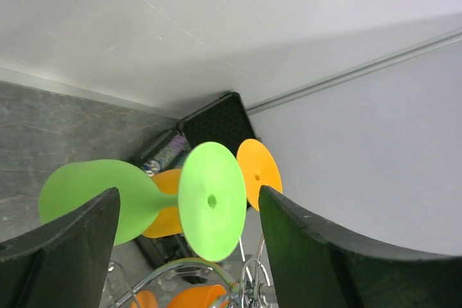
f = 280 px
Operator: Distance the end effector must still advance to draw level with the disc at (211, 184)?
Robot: 2 cm
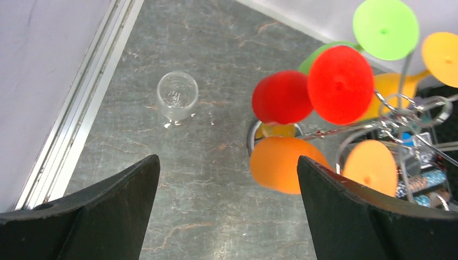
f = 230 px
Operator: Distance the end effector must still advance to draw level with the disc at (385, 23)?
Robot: 18 cm
